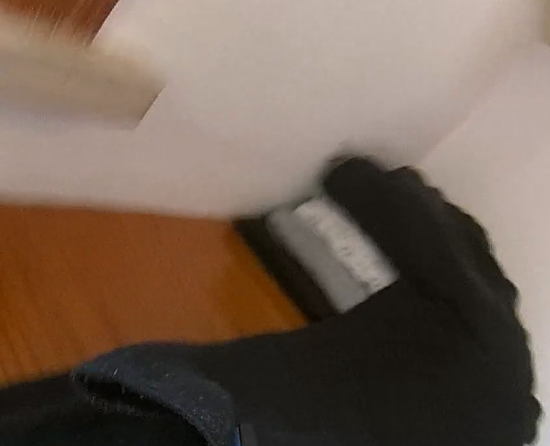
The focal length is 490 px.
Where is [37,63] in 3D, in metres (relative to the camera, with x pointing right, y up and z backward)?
(-0.095, 0.071, -0.181)

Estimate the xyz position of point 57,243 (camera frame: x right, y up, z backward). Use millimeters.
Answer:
(-131, -9, -280)

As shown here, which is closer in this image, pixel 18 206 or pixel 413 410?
pixel 18 206

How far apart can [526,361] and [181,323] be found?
14.37 inches

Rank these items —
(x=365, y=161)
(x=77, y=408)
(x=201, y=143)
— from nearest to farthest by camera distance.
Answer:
1. (x=77, y=408)
2. (x=201, y=143)
3. (x=365, y=161)

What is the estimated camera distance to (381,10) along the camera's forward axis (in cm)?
38.2

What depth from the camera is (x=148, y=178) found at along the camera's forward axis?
1.159 ft

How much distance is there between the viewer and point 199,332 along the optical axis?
313 mm

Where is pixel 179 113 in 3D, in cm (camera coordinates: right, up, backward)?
(-6.3, 7.5, -32.4)

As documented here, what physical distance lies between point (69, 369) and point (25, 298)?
0.150 feet

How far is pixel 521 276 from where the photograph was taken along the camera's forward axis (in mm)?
655

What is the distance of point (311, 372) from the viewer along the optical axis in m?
0.36

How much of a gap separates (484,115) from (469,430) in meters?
0.46

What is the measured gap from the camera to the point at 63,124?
0.26m

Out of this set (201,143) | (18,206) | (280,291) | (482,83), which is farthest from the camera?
(482,83)

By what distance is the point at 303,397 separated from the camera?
0.33 m

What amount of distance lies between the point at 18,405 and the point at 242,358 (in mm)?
163

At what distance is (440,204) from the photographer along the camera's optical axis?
0.55 m

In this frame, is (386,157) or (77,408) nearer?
(77,408)

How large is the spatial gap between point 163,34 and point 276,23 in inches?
3.51

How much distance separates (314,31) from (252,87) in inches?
2.54

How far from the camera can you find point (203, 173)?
39.5 cm

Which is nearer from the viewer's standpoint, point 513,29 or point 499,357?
point 499,357
